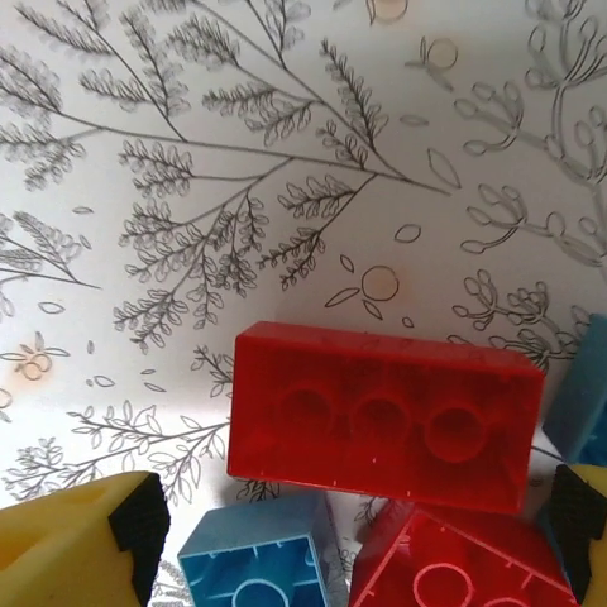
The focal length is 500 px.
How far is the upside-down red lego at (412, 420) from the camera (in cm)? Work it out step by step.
Physical size ≈ 6.4 cm
Edge pixels: (232, 398), (532, 436)
Size in pixels = √((532 − 232)² + (436 − 398)²) = 302 px
Depth = focal length × physical size / size in pixels = 500 × 6.4 / 302 = 10.6 cm
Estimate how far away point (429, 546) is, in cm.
11.2
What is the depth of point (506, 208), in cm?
11.7
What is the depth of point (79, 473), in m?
0.136
